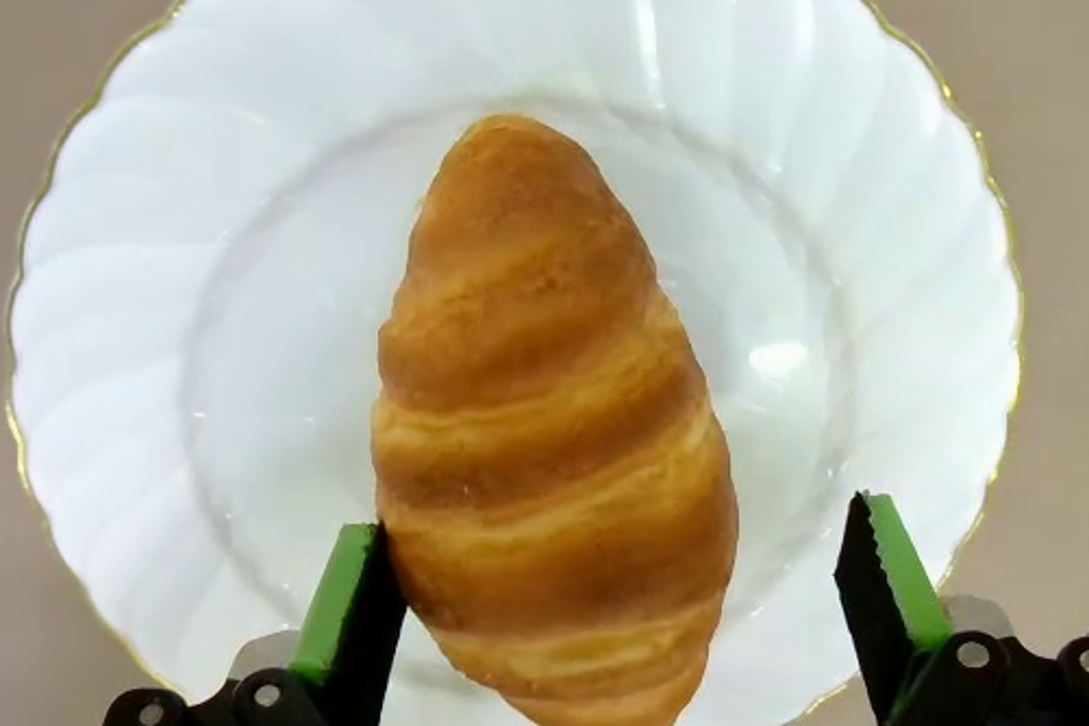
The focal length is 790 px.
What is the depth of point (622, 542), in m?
0.120
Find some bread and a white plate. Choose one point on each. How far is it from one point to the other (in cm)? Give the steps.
Bread: at (553, 461), depth ≈ 12.0 cm
White plate: at (216, 242), depth ≈ 13.7 cm
Difference in the image plane ≈ 7.2 cm
Depth difference = 13.7 - 12.0 = 1.7 cm
Total distance = sqrt(difference in the image plane^2 + depth difference^2) = sqrt(7.2^2 + 1.7^2) = 7.4 cm
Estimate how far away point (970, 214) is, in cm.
14.8
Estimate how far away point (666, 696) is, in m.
0.136
